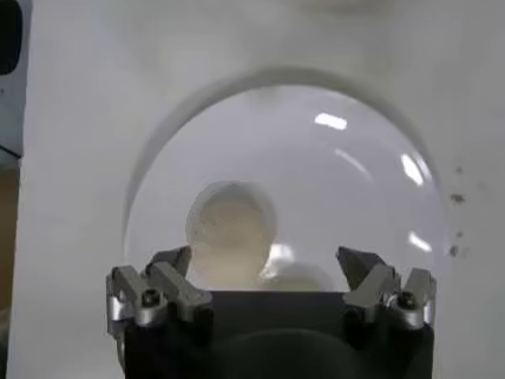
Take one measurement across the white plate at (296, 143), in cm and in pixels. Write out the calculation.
Actual span ≈ 28.9 cm
Edge pixels: (139, 185), (436, 190)
Span in the image = sqrt((436 - 139)^2 + (190 - 185)^2) = 297 px
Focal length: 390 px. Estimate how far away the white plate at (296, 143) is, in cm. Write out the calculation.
Distance from the camera = focal length * actual span / span in the image = 390 * 28.9 / 297 = 37.9 cm
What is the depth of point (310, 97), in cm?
37.4
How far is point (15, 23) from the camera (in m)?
0.847
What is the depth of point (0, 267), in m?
1.075
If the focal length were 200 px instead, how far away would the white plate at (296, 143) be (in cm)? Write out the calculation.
Distance from the camera = focal length * actual span / span in the image = 200 * 28.9 / 297 = 19.5 cm
